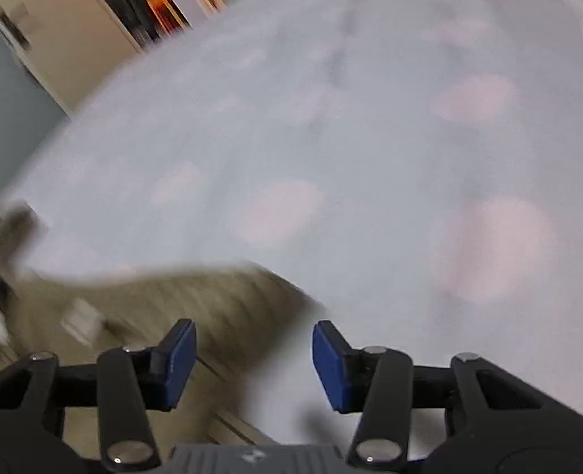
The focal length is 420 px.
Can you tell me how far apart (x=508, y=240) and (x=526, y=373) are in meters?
0.065

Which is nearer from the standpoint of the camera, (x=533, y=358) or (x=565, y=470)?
(x=565, y=470)

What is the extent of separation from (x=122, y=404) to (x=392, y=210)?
0.185 meters

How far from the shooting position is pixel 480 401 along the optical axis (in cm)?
6.7

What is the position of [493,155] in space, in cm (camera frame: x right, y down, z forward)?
(11.4, -4.5, 20.4)

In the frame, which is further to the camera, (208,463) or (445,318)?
(445,318)

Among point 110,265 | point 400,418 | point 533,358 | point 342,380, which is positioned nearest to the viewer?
point 400,418

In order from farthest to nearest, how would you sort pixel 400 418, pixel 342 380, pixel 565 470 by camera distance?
pixel 342 380
pixel 400 418
pixel 565 470

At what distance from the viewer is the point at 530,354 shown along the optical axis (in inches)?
5.53

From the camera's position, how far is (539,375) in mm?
134

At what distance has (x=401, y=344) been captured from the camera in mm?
176

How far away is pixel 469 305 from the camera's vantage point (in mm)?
168

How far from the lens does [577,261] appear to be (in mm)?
148

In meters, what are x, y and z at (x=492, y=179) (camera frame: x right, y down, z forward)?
(0.109, -0.030, 0.196)

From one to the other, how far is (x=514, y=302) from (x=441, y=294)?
1.41 inches

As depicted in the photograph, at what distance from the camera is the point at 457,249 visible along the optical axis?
187 mm

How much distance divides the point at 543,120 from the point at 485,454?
210mm

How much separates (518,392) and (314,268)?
16.3cm

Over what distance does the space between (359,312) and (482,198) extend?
87 millimetres

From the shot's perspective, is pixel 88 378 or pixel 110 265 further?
pixel 110 265

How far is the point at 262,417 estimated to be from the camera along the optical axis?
187 mm

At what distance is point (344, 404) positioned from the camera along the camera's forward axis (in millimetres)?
88

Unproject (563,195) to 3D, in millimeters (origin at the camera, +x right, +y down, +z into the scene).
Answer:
(136, -19, 167)
